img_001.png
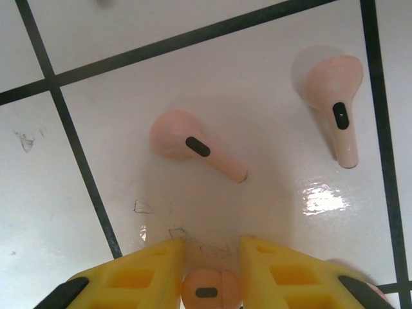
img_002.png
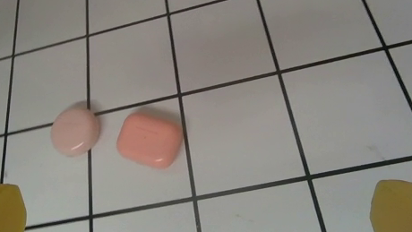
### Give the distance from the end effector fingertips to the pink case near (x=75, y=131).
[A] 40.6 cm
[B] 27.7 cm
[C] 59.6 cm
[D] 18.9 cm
[B] 27.7 cm

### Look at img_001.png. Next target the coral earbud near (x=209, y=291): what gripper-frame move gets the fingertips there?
Left: 0.1 cm, down: 1.0 cm, back: 0.9 cm.

